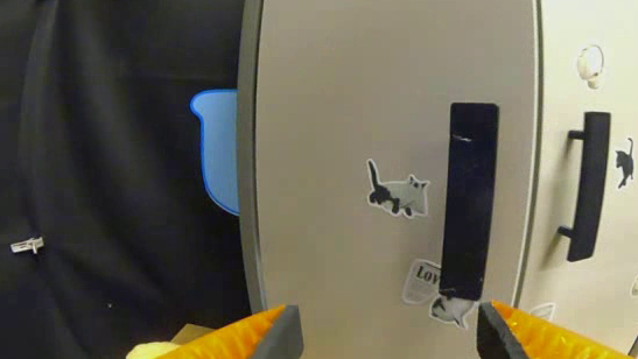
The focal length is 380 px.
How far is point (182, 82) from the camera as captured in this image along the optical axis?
2.577 ft

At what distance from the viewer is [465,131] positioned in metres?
0.240

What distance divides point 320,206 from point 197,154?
568 millimetres

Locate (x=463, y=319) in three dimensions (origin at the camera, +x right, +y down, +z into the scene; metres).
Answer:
(0.109, 0.133, 0.266)

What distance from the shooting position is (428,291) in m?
0.282

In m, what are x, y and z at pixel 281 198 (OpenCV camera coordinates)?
(-0.037, 0.022, 0.367)

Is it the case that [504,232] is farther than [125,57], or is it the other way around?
[125,57]

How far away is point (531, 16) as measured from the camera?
7.66 inches

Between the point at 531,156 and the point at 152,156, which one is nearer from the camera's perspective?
the point at 531,156

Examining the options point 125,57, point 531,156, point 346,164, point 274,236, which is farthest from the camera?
point 125,57

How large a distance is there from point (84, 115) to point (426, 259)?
85.5cm

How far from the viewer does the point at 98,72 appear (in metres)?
0.759

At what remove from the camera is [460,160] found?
0.246 meters

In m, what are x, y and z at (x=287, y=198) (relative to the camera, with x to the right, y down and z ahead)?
(-0.031, 0.022, 0.362)

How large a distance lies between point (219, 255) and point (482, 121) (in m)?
0.779

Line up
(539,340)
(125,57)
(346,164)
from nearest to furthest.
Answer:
(539,340) < (346,164) < (125,57)

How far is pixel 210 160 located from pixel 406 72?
649 mm

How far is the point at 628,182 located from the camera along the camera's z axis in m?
0.243

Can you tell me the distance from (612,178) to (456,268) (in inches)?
6.18

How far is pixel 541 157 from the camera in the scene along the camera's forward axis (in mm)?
214

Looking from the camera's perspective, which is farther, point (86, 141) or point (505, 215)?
point (86, 141)

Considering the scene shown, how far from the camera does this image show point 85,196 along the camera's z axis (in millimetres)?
806

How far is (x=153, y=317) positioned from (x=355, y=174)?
0.888m
